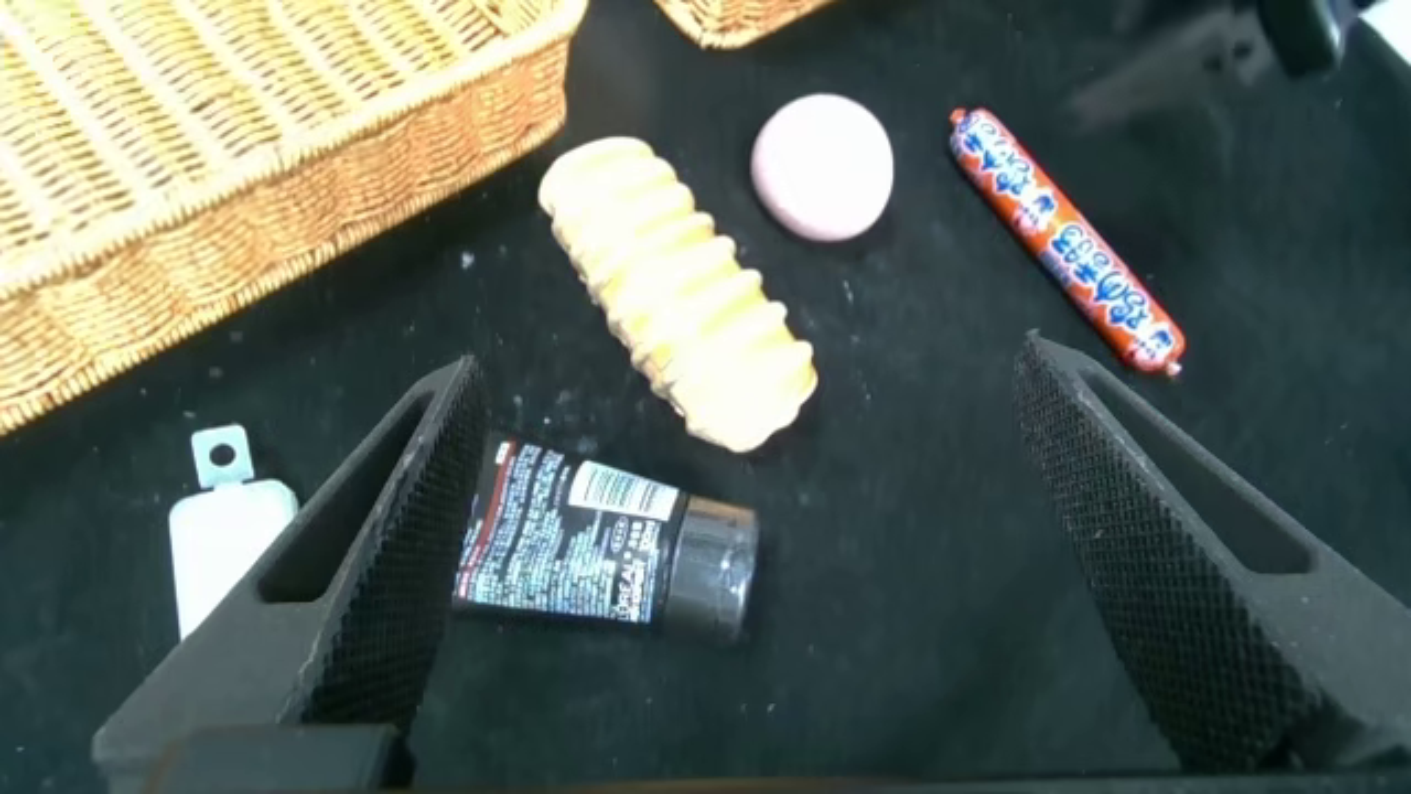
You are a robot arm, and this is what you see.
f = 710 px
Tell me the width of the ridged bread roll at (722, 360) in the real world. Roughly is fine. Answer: Around 0.06 m
